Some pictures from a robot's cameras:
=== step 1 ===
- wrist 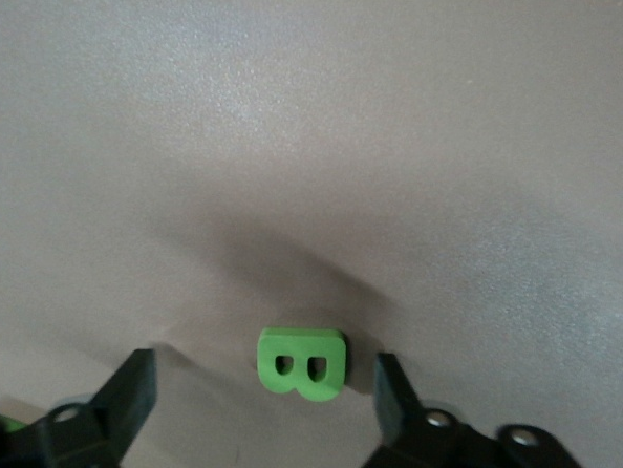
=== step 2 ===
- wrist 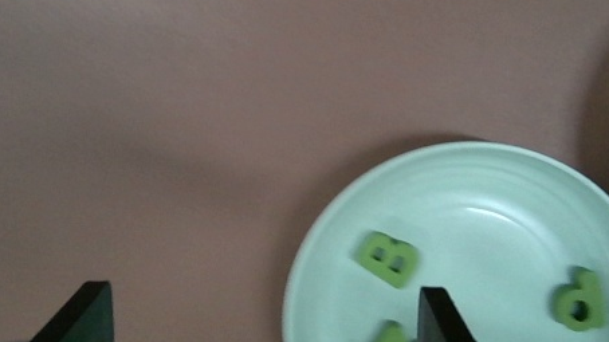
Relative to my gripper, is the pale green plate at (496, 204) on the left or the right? right
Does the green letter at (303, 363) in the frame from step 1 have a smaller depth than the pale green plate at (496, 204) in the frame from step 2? yes
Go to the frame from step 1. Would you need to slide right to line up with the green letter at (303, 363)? yes
